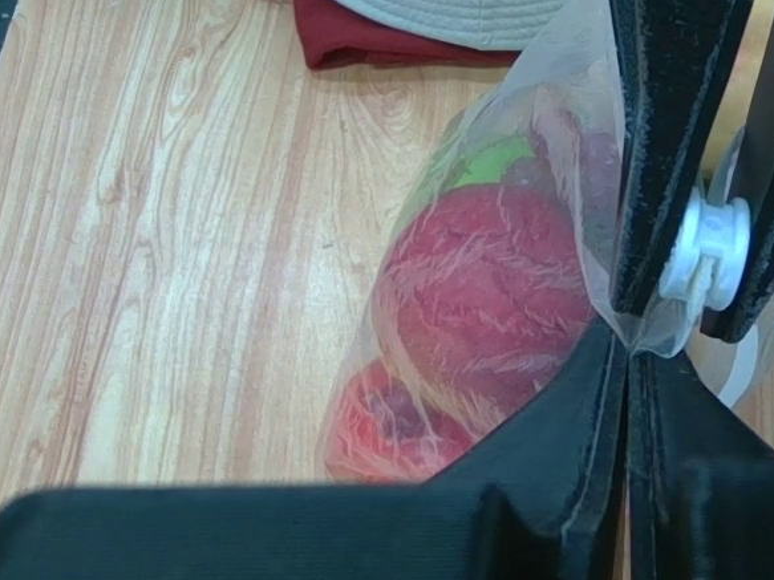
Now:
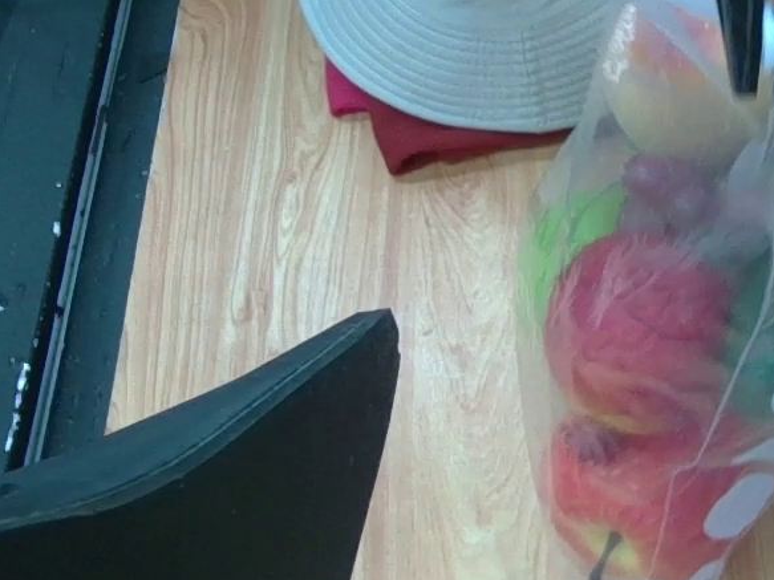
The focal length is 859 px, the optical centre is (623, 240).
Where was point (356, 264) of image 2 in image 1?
[254, 159]
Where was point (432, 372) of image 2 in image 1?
[328, 289]
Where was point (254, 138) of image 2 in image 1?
out of view
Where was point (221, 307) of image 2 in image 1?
[84, 182]
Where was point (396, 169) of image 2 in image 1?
[315, 62]
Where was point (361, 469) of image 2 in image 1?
on the gripper
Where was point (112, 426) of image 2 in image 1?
out of view
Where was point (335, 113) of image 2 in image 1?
out of view
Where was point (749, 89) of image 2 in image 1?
moved
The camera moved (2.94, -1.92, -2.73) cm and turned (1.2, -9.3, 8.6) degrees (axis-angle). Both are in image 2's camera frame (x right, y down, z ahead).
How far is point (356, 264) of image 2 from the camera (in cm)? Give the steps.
Same point in image 1: (254, 159)
Lens distortion: small
Corrected for the turn = (254, 159) rotated by (-1.2, 9.3, -8.6) degrees = (403, 224)
Disparity in x = 403 - 356 = 47 px
Pixels from centre = 403 - 623 = -220 px
Depth = (focal length · move right - pixels from centre · move ahead) / disparity = (859 · 2.94 - (-220) · (-2.73)) / 47 = (2525.46 - 600.6) / 47 = 1924.86 / 47 = 41.0 cm
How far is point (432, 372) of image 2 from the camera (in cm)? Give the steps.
Same point in image 1: (328, 289)
Lens distortion: small
Corrected for the turn = (328, 289) rotated by (-1.2, 9.3, -8.6) degrees = (487, 336)
Disparity in x = 487 - 432 = 55 px
Pixels from centre = 487 - 623 = -136 px
Depth = (focal length · move right - pixels from centre · move ahead) / disparity = (859 · 2.94 - (-136) · (-2.73)) / 55 = (2525.46 - 371.28) / 55 = 2154.18 / 55 = 39.2 cm
